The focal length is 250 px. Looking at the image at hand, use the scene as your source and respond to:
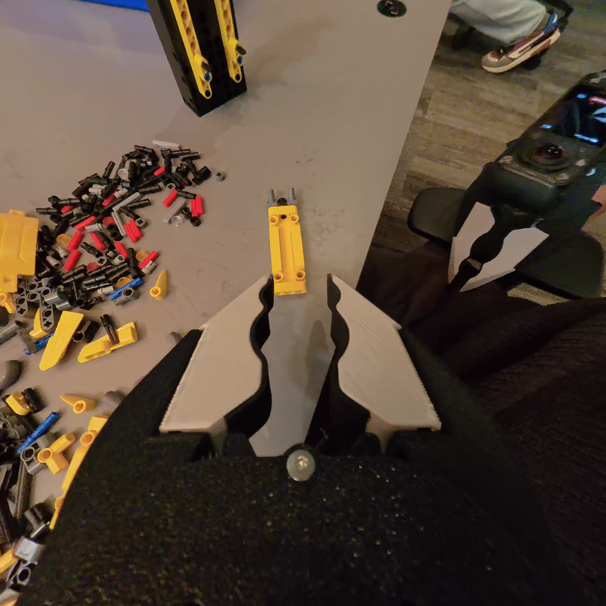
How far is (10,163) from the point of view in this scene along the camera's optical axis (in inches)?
8.47

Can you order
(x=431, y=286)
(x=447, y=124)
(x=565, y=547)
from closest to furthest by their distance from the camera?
1. (x=565, y=547)
2. (x=431, y=286)
3. (x=447, y=124)

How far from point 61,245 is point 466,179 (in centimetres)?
142.8

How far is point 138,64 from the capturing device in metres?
0.255

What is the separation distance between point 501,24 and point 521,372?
71.75 inches

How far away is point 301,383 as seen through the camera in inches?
6.69

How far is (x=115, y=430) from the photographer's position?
6.2 cm

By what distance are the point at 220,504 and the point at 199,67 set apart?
10.59 inches

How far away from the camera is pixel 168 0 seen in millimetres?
166

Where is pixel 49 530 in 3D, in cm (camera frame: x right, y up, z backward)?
(-13.8, -12.4, -13.9)

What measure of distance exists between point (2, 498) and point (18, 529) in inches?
0.78

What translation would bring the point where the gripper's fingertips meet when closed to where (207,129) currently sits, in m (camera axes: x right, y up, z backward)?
(-0.087, 0.145, -0.080)

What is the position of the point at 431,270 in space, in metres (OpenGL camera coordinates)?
(0.157, 0.040, -0.310)

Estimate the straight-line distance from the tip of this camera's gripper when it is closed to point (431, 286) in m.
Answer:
0.213

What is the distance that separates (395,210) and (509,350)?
103.3 centimetres

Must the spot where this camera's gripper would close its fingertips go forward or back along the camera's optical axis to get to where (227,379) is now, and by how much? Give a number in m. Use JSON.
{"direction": "back", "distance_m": 0.078}

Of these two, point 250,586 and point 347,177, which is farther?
point 347,177

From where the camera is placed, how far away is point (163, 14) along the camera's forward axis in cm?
17.0

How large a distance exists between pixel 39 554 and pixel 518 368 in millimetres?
303

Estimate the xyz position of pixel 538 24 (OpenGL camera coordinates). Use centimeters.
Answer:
(109.1, 129.0, -117.7)

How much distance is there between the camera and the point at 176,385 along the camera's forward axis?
0.073 meters

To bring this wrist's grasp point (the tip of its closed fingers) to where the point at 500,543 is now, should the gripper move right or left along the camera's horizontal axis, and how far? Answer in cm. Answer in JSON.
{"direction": "right", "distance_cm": 3.3}

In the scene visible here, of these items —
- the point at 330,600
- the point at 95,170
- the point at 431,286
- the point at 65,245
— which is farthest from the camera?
the point at 431,286

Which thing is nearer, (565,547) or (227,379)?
(227,379)

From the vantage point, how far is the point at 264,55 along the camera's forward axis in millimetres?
265

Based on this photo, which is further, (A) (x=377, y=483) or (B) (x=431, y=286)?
(B) (x=431, y=286)

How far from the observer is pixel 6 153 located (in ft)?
0.715
